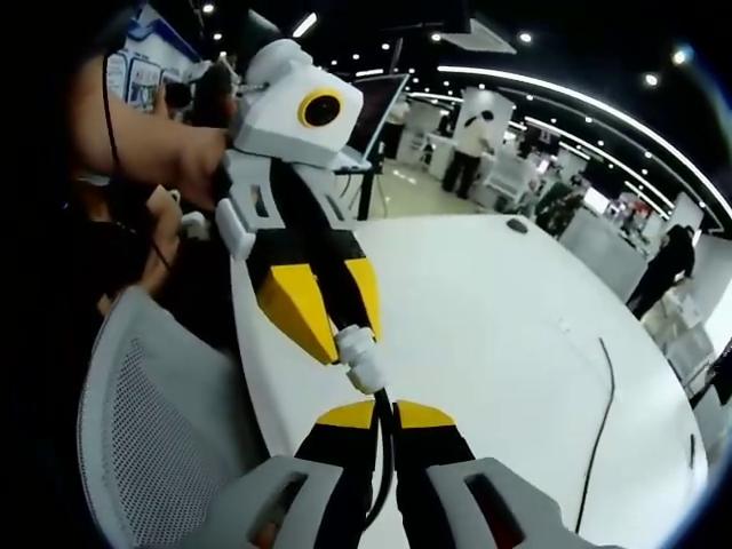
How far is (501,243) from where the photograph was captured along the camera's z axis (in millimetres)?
683

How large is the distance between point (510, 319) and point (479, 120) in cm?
347.4

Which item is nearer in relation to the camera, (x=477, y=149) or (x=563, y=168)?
(x=477, y=149)

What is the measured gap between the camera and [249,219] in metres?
0.101

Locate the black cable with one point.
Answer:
[387,456]

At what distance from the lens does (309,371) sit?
0.937 feet

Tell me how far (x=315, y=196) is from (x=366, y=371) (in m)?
0.105

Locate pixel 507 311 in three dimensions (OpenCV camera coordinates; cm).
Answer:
(26.5, 5.5, 44.0)

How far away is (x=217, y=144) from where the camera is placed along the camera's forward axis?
0.115m

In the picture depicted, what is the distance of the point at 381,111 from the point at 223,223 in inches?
19.54

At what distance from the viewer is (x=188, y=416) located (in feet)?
0.528

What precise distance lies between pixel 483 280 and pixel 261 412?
0.488 meters

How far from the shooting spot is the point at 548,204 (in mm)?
2050

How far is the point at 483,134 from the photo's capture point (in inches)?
106.80

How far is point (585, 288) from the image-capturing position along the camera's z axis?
60.6 centimetres

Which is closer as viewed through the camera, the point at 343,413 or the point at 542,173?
the point at 343,413

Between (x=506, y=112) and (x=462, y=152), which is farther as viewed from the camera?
(x=506, y=112)

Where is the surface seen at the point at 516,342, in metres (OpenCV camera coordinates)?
(0.254, 0.106, 0.380)
